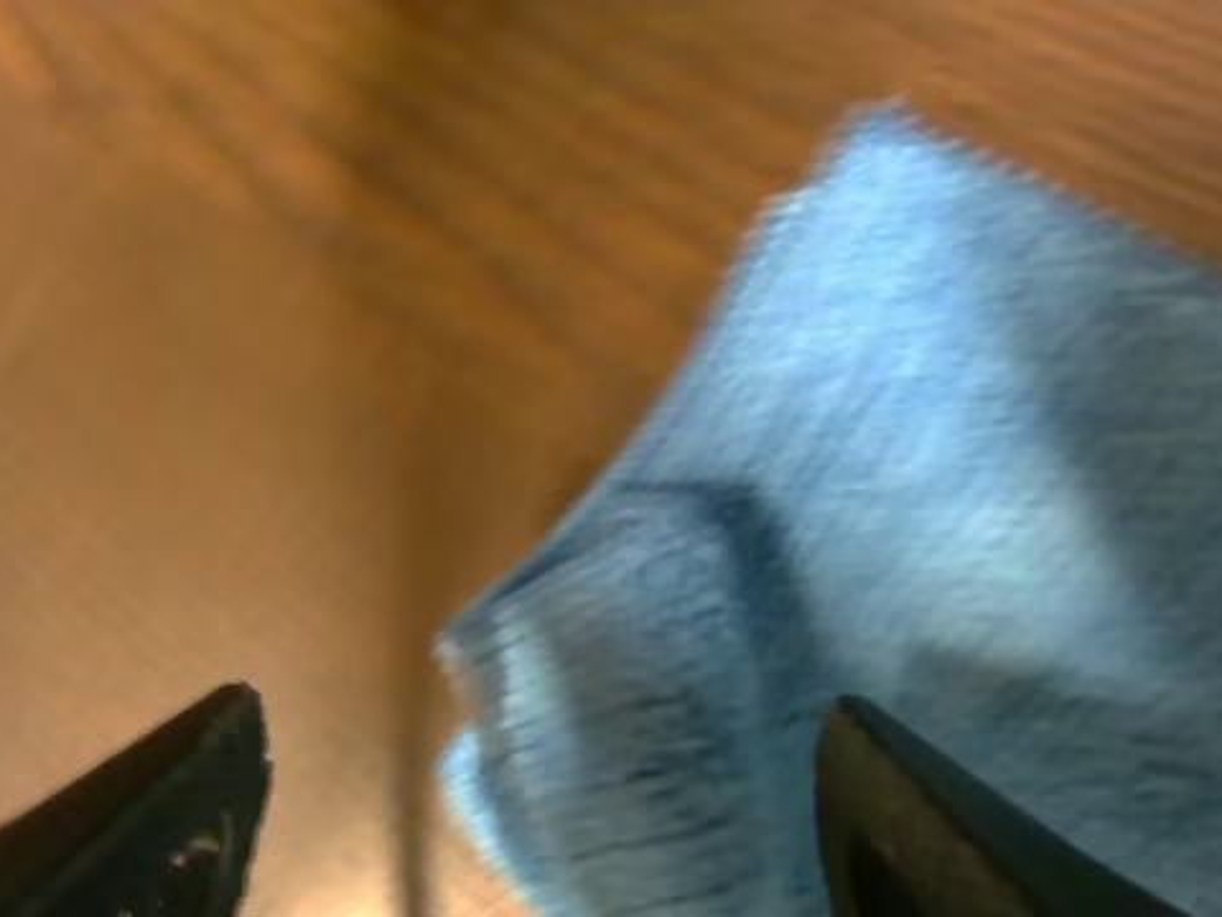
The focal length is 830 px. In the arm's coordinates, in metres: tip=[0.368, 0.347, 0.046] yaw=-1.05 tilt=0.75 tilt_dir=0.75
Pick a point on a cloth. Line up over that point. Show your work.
Cloth: pixel (971, 500)
Spot straight below the gripper: (600, 740)
Error right in the picture ≈ 0.064 m
Error up in the picture ≈ 0.038 m
Picture right, in the arm's axes = (cos(yaw), sin(yaw)) = (cos(-1.05), sin(-1.05)) = (0.498, -0.867)
Picture up, in the arm's axes = (-sin(yaw), cos(yaw)) = (0.867, 0.498)
Move = error right × picture right + error up × picture up = 0.064 × (0.498, -0.867) + 0.038 × (0.867, 0.498) = (0.065, -0.037) m
Goal = tip + move = (0.368, 0.347) + (0.065, -0.037) = (0.433, 0.310) m
Distance to move = √(0.065² + (-0.037)²) = 0.075 m
Lined up to begin with (within 0.02 m)? 0.075 ≥ 0.02, so no
